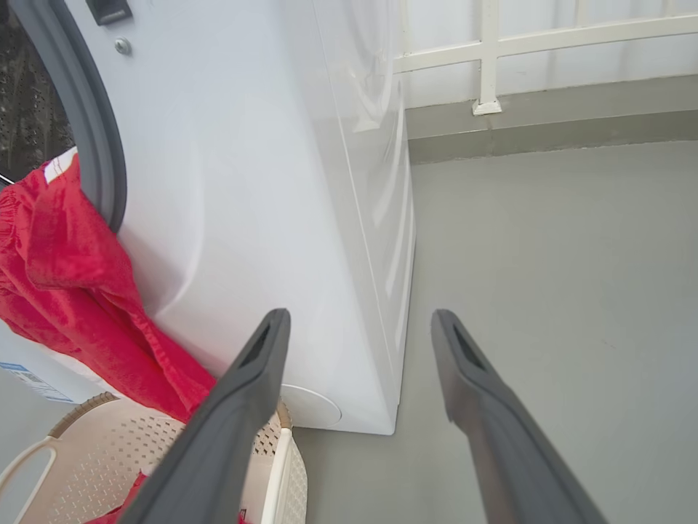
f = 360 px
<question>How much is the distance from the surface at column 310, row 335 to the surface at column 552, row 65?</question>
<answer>45.4 inches</answer>
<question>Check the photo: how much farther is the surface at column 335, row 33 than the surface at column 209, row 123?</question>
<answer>1.5 inches</answer>
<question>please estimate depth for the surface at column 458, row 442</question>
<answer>16.3 inches</answer>
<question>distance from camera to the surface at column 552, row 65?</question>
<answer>41.5 inches</answer>
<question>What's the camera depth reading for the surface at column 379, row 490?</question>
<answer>15.4 inches</answer>
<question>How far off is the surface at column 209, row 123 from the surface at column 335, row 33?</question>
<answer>4.1 inches</answer>
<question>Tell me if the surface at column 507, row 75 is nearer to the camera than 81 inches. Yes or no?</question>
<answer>yes</answer>
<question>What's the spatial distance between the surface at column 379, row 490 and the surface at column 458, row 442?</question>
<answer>4.3 inches</answer>
